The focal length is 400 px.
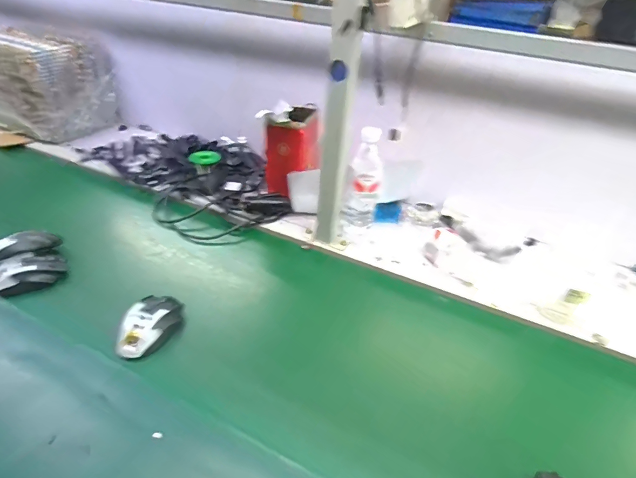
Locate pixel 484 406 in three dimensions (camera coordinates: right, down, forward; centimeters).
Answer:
(37.9, 38.1, 92.0)

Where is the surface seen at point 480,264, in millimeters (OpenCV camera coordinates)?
(321, 51, 796)

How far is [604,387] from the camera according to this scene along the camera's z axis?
2.551 feet

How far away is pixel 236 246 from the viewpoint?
2.876 feet

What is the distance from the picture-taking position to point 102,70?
120.6 centimetres

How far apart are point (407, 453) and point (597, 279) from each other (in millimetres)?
581

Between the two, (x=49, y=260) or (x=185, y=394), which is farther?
(x=185, y=394)

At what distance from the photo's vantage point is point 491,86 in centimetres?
89.9

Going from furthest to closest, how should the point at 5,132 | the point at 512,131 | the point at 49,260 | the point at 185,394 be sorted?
the point at 5,132 → the point at 512,131 → the point at 185,394 → the point at 49,260

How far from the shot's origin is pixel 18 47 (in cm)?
101.4

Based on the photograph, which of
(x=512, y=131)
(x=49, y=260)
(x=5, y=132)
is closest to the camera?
(x=49, y=260)

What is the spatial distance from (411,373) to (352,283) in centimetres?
27.1

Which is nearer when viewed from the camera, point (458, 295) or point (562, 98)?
point (458, 295)

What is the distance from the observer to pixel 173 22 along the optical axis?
115.5 centimetres

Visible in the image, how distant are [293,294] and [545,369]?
57.3 centimetres

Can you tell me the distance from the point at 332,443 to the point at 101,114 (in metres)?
1.113

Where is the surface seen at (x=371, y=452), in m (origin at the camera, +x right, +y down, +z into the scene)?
(0.133, 0.532, 1.005)

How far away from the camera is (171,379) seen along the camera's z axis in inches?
32.38

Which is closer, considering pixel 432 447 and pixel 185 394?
pixel 185 394

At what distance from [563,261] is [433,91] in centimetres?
45.7

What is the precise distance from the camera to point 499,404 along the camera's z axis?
2.963 ft

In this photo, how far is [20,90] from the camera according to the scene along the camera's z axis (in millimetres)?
1038

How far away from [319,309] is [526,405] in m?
0.503
